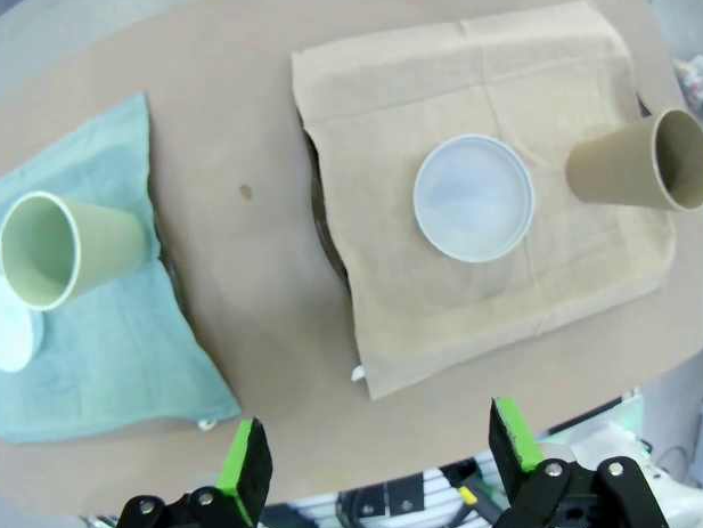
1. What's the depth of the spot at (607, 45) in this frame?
373mm
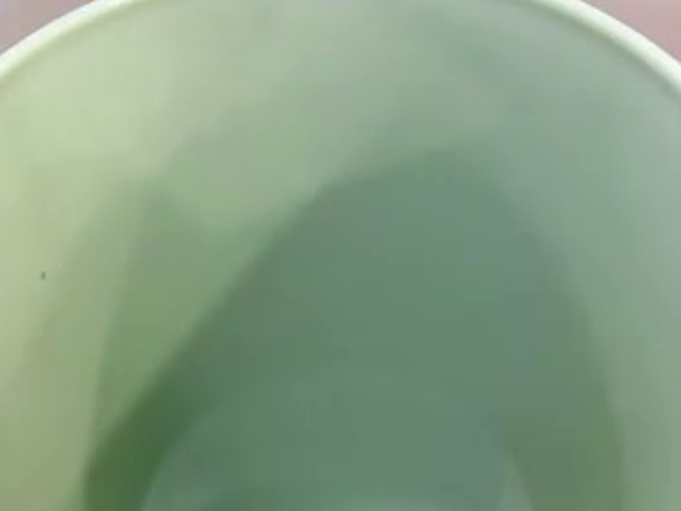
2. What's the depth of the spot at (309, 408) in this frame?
155mm
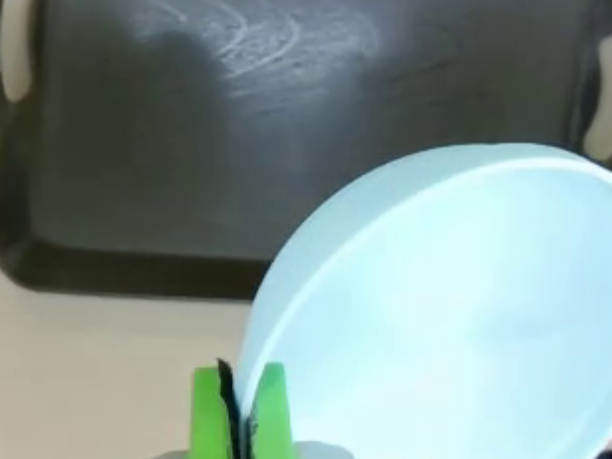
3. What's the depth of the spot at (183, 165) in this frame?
405mm
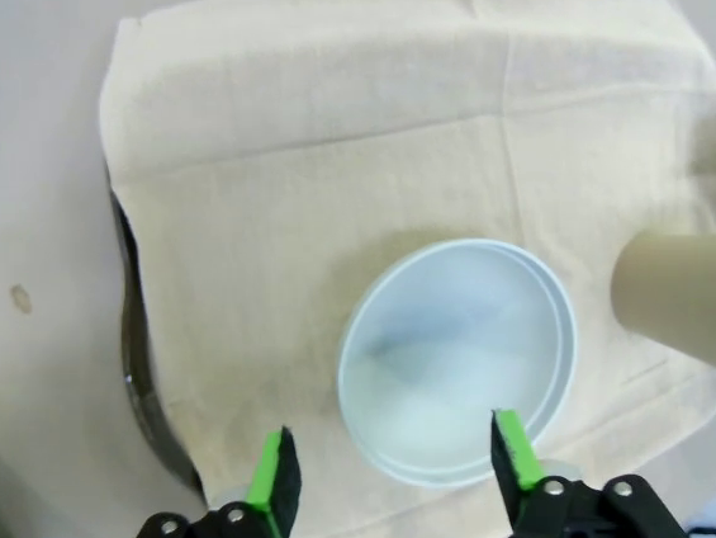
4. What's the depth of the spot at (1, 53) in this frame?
155mm
